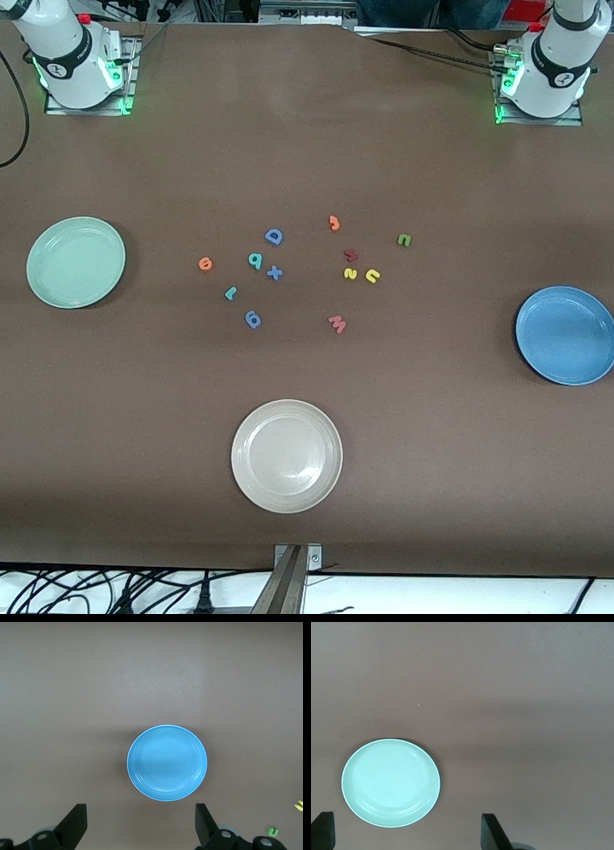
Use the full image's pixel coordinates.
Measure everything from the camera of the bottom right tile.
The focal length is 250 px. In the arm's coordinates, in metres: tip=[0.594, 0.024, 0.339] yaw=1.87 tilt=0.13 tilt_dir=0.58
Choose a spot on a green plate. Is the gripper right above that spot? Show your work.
Green plate: pixel (390, 782)
Going straight down, the gripper lands at: (413, 717)
Gap right in the image: about -0.049 m
Gap up in the image: about -0.140 m
Image right, in the arm's axes = (cos(yaw), sin(yaw)) = (cos(1.87), sin(1.87)) = (-0.295, 0.956)
Image up, in the arm's axes = (-sin(yaw), cos(yaw)) = (-0.956, -0.295)
Move = gap right * image right + gap up * image up = -0.049 * (-0.295, 0.956) + (-0.140) * (-0.956, -0.295) = (0.148, -0.006) m
Target = tip + move = (0.594, 0.024) + (0.148, -0.006) = (0.742, 0.018) m
Distance to move = sqrt(0.148^2 + (-0.006)^2) = 0.148 m
Lined up (within 0.02 m)? 0.148 >= 0.02, so no
